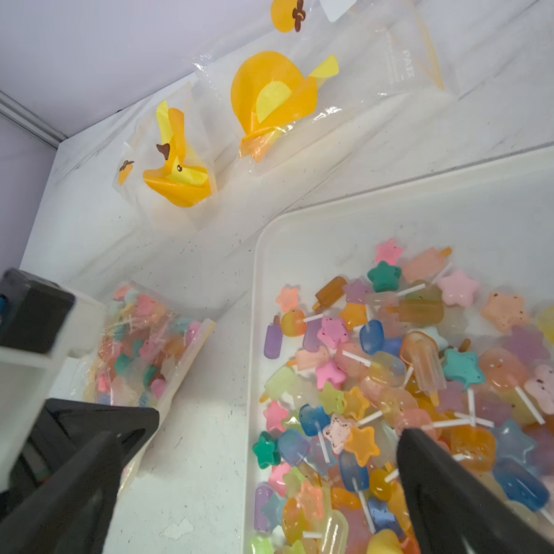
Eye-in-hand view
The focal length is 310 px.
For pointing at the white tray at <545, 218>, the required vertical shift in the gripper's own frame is up.
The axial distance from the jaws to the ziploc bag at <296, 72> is 294 mm.
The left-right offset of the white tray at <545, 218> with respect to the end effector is 188 mm to the right.
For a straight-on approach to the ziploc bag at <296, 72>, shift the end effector 39 mm to the right and 114 mm up.
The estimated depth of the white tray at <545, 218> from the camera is 201 mm.
